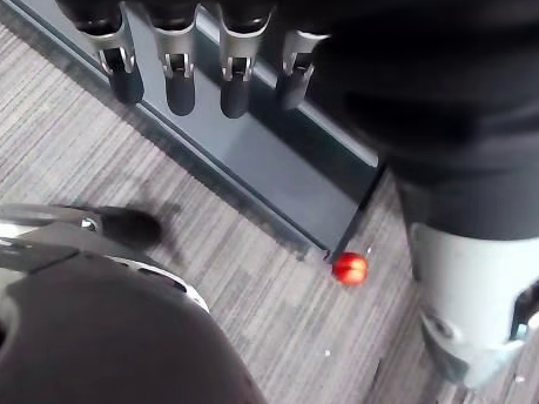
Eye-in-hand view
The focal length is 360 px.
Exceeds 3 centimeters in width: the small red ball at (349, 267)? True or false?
true

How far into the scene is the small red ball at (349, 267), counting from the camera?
approx. 64.2 centimeters

